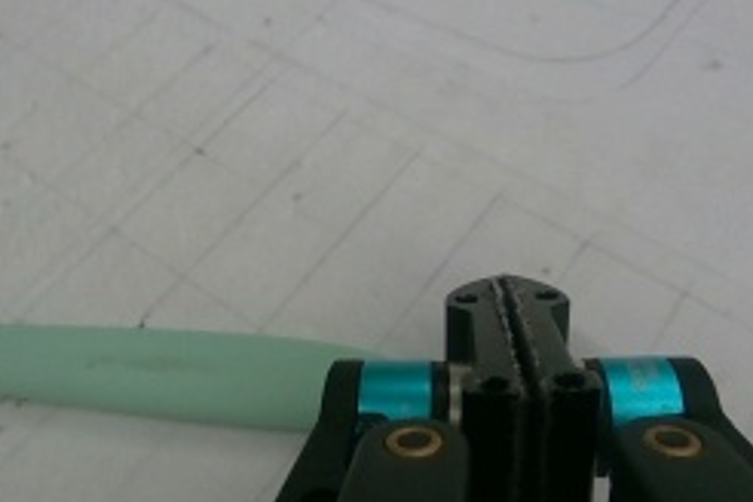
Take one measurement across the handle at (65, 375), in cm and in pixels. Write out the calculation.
Physical size: about 1.5 cm
Endpoints: (63, 405), (69, 325)
Apparent size = sqrt((69 - 63)^2 + (405 - 325)^2) = 80 px
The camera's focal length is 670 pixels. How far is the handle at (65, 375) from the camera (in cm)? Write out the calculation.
Distance = focal length * physical size / apparent size = 670 * 1.5 / 80 = 12.6 cm
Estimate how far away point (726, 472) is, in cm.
6.3
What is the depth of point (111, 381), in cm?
11.5
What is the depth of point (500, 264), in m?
0.123
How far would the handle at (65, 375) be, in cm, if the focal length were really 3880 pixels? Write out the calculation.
Distance = focal length * physical size / apparent size = 3880 * 1.5 / 80 = 72.8 cm
